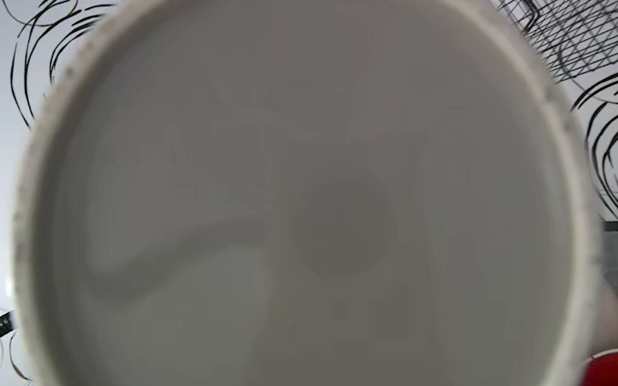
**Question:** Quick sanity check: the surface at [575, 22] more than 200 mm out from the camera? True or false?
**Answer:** true

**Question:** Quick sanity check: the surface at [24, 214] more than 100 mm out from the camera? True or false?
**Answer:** false

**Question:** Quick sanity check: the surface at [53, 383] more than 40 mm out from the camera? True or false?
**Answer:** true

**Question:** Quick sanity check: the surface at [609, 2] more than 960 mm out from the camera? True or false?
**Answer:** false

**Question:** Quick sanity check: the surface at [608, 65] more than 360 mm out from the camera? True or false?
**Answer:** true

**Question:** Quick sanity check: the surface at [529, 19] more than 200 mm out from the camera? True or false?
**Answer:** true

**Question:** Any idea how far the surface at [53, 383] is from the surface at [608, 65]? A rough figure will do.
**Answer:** 594 mm

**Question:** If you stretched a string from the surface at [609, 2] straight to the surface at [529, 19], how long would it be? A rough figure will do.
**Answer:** 79 mm

